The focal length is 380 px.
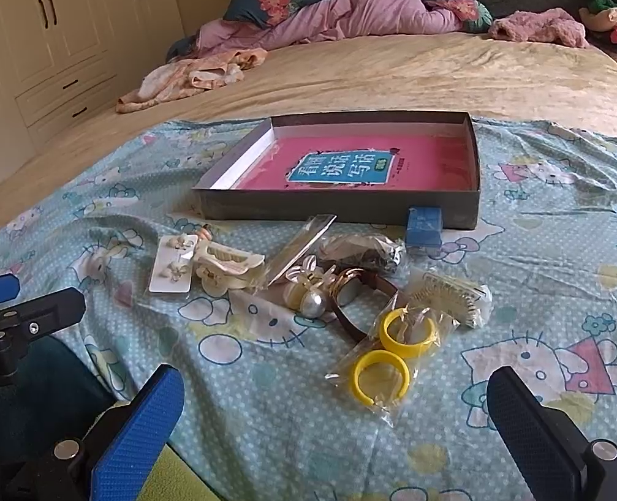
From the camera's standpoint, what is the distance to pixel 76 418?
0.719 feet

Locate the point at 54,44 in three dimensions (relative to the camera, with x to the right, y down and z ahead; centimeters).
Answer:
(-159.3, -128.0, 166.6)

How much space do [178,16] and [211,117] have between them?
2.580 m

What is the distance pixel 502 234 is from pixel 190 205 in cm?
36.3

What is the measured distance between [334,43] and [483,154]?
3.880ft

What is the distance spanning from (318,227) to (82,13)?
259.5cm

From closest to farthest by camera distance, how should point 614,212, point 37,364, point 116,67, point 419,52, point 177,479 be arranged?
point 177,479 < point 37,364 < point 614,212 < point 419,52 < point 116,67

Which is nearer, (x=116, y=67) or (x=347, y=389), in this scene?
(x=347, y=389)

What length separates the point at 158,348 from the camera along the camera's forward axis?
0.951ft

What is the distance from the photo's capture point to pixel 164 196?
1.650 feet

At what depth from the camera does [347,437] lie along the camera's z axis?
8.28 inches

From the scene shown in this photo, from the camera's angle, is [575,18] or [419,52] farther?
[575,18]

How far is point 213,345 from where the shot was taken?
0.899ft

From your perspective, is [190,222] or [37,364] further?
[190,222]

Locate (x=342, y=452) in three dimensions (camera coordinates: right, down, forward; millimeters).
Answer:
(19, 123, 206)

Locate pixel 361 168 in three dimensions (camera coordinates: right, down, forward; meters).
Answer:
(0.063, -0.100, 0.444)

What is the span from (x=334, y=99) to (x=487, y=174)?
40.6 cm

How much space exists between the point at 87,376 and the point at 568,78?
1.102 m

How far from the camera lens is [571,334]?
219mm

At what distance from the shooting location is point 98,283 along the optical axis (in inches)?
14.80

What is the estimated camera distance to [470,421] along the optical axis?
19.7 cm

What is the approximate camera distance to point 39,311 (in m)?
0.141

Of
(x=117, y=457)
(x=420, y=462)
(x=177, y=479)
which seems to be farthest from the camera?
(x=177, y=479)
